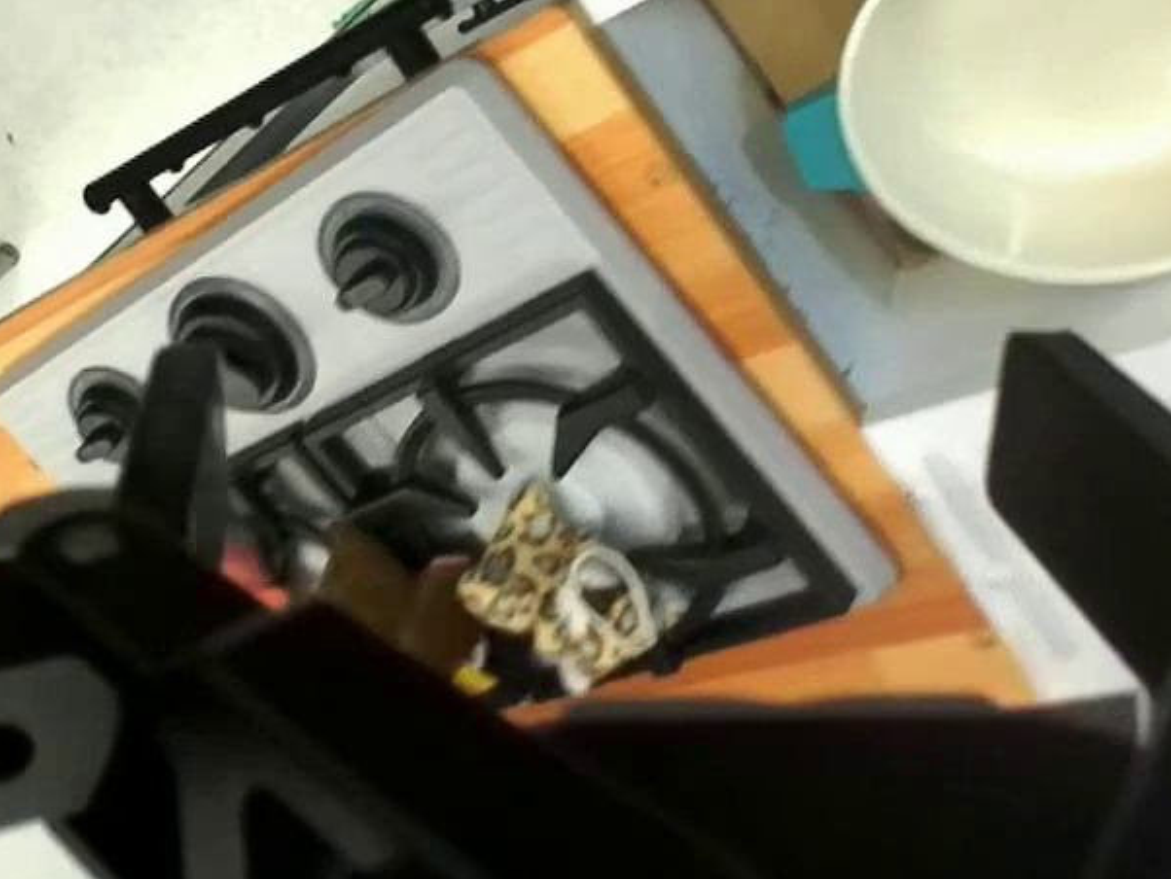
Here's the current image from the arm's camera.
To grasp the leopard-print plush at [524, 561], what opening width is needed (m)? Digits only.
0.042
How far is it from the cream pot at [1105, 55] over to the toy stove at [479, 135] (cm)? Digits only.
19.1
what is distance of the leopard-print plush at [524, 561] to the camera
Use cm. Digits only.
46.4
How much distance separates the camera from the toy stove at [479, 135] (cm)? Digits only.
42.9
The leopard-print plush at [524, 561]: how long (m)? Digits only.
0.060
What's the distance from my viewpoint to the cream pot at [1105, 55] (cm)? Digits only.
43.1
